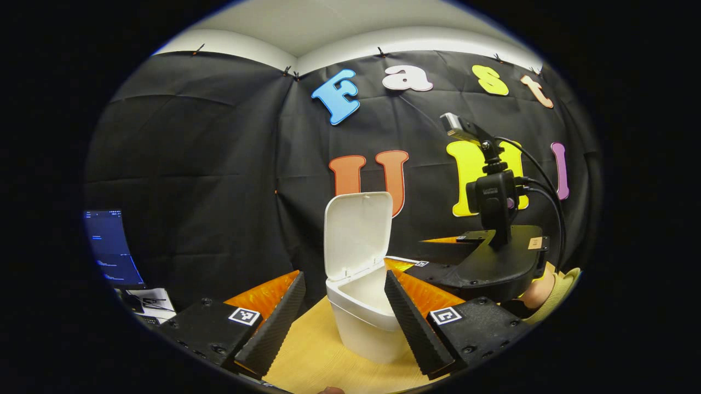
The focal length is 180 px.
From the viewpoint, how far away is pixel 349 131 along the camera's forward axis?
666 mm

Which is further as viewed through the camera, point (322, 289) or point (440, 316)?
point (322, 289)

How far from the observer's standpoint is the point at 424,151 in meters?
0.566

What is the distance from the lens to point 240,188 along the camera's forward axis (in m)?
0.564

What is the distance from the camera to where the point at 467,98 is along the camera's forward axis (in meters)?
0.471

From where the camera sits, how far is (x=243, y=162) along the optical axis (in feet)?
1.884

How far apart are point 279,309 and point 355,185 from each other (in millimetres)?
594

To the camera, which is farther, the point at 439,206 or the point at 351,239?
the point at 439,206

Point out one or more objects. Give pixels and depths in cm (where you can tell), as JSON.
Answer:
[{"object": "bin", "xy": [364, 317], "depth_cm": 19.5}, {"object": "worktop", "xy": [312, 361]}]

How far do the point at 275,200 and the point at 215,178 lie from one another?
0.945 ft

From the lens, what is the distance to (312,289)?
28.70 inches

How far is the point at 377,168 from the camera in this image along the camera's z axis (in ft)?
2.065

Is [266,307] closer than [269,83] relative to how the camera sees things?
Yes

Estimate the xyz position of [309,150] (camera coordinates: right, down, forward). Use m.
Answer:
(-0.173, -0.241, 0.697)

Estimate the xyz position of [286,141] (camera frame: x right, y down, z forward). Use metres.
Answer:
(-0.283, -0.301, 0.704)

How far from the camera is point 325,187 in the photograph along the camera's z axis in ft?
2.253

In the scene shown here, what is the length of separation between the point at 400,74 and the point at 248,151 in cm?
76.5

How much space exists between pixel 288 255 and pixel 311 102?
2.735 ft
